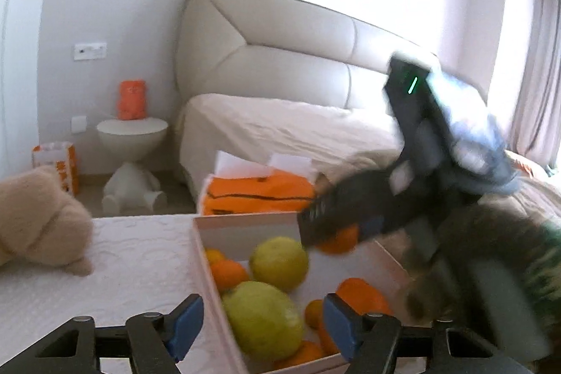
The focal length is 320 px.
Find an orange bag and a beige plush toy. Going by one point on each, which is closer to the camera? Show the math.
Orange bag: at (283, 191), depth ≈ 40.6 cm
Beige plush toy: at (23, 216), depth ≈ 24.8 cm
Comparison: 24.8 < 40.6
Answer: beige plush toy
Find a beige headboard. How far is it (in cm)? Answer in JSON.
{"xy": [245, 42], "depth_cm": 132.9}
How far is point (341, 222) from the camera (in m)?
0.209
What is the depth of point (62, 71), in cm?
119.7
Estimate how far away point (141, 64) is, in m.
1.333
